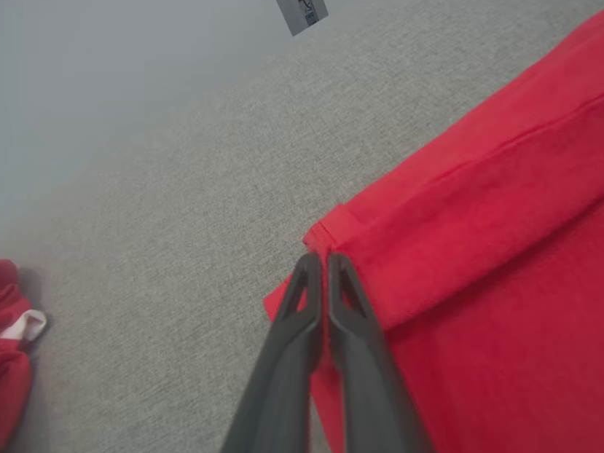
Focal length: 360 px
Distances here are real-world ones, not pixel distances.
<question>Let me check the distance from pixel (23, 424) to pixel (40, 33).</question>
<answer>I'd say 52.1 centimetres.</answer>
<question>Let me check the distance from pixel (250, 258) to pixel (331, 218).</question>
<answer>I'd say 4.7 centimetres.</answer>
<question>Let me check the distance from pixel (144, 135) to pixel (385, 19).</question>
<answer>I'd say 22.5 centimetres.</answer>
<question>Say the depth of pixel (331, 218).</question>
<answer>Pixel (331, 218) sits about 14.9 centimetres away.</answer>
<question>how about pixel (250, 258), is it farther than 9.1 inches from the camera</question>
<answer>no</answer>
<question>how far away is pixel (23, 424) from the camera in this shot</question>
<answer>Depth: 17.6 centimetres.</answer>
